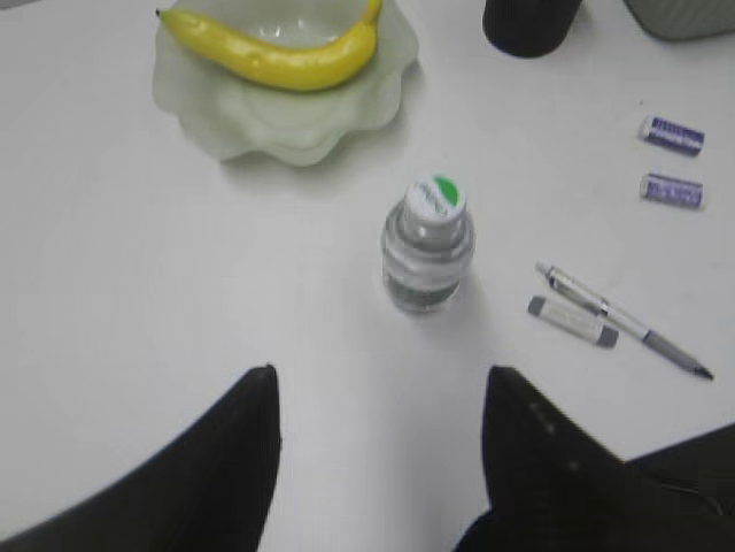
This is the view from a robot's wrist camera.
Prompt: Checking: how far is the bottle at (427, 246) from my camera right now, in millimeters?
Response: 314 mm.

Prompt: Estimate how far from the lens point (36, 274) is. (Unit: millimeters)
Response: The camera is 461 mm from point (36, 274).

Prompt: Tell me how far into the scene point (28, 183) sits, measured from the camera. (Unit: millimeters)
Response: The camera is 488 mm from point (28, 183).

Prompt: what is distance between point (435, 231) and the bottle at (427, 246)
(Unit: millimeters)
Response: That's roughly 18 mm.

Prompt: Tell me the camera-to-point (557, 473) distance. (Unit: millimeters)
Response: The depth is 79 mm.

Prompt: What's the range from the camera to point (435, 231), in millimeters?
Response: 298 mm, roughly.

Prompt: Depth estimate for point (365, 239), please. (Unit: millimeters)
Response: Somewhere near 458 mm.

